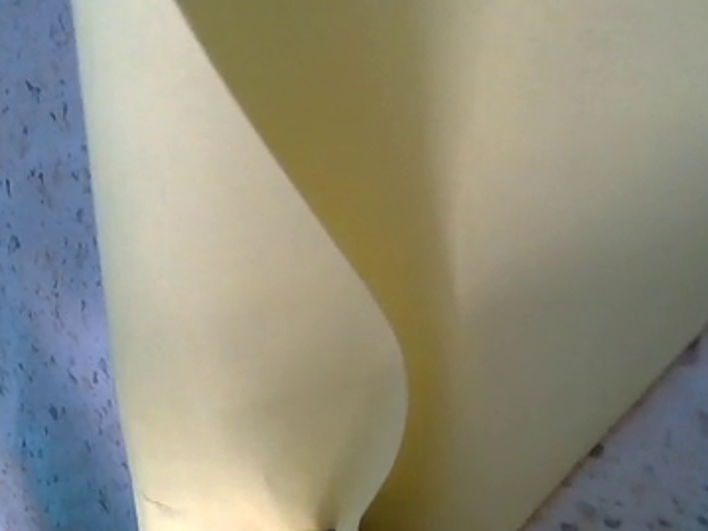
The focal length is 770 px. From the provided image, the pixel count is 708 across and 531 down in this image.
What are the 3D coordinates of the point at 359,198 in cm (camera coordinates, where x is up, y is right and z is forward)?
(0.7, 0.1, 8.2)

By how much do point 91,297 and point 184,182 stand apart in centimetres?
5.3

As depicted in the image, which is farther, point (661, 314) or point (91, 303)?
point (91, 303)

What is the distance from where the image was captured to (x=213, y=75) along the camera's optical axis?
91mm

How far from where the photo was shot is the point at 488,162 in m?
0.07

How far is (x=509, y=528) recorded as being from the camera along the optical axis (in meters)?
0.08

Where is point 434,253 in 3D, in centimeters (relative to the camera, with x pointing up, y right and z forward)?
(0.1, 0.8, 7.7)

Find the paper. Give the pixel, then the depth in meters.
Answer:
(486, 162), 0.071 meters

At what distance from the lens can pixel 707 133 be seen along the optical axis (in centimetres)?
5.9

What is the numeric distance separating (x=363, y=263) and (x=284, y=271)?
0.01 metres

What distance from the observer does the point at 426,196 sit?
76mm

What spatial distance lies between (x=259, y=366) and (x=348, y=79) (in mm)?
36

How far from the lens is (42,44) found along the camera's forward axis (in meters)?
0.14

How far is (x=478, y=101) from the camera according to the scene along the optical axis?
0.07 m

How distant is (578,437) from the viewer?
70 mm

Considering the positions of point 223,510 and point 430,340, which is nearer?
point 430,340

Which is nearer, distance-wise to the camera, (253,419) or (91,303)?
(253,419)

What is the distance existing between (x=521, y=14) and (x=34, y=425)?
0.15 m
